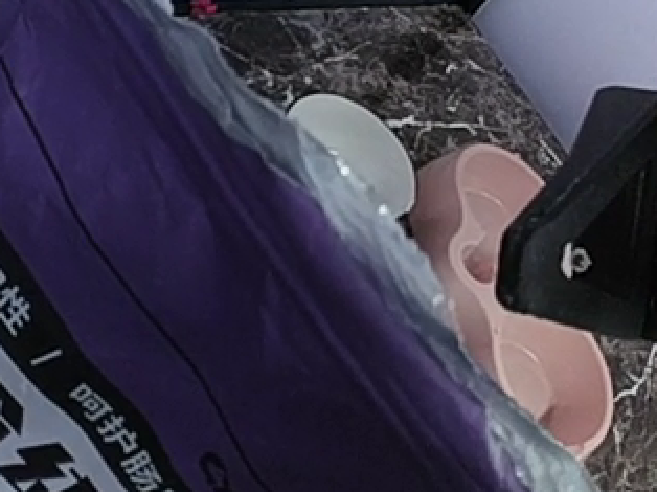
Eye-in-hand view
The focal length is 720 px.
Compute the depth of the pink double bowl at pixel [557, 390] in camera coordinates. Answer: 56.5cm
Please tell me the depth of the spot at pixel [375, 30] as seen from the camera. Answer: 72.8cm
The spot at pixel [471, 199] is further than the spot at pixel [551, 300] by how much? Answer: 50.2cm
Which of these two is further from the camera: the spot at pixel [582, 225], the spot at pixel [568, 419]? Answer: the spot at pixel [568, 419]
how far between the spot at pixel [568, 419] and the pink double bowl at pixel [557, 390] Answer: 2.9cm
